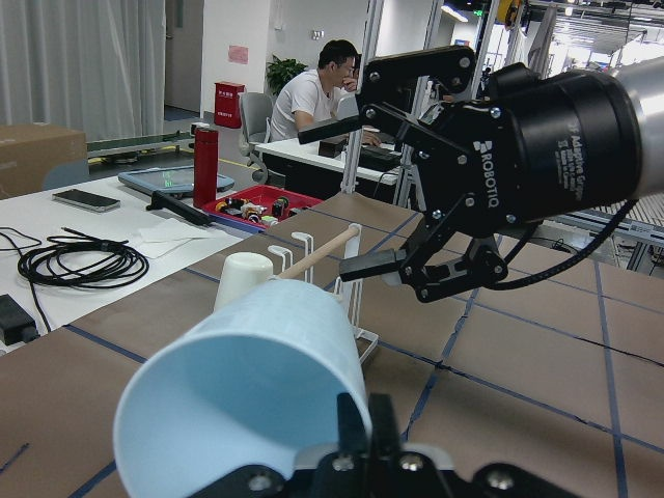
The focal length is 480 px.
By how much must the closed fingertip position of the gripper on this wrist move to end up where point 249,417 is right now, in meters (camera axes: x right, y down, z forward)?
(-0.047, 0.010, 0.036)

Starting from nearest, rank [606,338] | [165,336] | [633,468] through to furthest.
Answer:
[633,468] → [165,336] → [606,338]

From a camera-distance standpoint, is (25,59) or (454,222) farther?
(25,59)

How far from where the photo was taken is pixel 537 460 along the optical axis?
0.567 metres

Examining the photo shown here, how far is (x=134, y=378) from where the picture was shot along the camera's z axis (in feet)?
0.468

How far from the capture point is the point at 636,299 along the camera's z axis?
104.5cm

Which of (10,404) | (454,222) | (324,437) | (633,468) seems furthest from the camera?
(633,468)

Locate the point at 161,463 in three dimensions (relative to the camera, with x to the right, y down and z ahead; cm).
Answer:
(-5.5, 6.7, 15.2)

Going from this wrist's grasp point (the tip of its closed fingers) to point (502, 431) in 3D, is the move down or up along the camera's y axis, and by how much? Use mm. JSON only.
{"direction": "down", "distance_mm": 169}

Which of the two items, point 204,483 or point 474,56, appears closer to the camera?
point 204,483

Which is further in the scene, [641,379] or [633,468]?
[641,379]

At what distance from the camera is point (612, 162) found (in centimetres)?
24.2

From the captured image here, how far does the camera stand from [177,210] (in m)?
1.277

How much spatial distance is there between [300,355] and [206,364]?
0.043 meters

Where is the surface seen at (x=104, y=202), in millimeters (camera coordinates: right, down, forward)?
(-614, -129, 1282)

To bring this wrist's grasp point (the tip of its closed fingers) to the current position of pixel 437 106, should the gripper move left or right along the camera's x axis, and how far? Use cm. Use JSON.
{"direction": "right", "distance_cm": 4.4}

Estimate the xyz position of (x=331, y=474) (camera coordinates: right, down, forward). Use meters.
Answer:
(-0.001, 0.051, 0.110)

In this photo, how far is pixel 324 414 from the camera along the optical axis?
198 millimetres

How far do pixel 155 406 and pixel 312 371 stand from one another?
0.249 feet

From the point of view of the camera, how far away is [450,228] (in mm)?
280

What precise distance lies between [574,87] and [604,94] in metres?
0.015

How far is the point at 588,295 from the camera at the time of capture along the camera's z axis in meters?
1.032

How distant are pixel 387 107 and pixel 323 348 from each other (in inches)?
6.52

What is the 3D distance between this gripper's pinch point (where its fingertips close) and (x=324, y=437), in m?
0.037

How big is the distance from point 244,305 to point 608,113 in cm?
20.5

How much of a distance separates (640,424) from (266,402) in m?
0.657

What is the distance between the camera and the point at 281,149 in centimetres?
227.7
